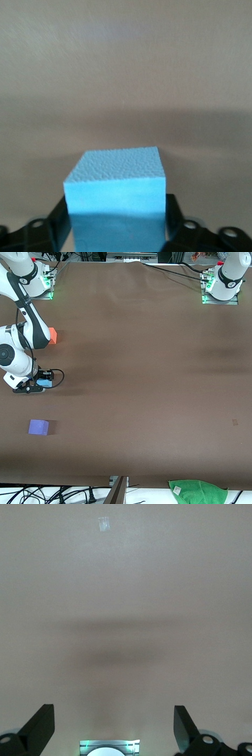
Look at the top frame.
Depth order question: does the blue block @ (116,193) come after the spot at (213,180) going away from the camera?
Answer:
No
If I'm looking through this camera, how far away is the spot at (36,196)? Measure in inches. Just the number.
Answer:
7.4
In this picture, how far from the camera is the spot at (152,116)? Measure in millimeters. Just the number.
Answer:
168
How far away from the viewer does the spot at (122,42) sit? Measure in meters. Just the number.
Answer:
0.158
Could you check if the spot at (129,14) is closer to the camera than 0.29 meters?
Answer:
Yes
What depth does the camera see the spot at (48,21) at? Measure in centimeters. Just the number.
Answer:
15.7
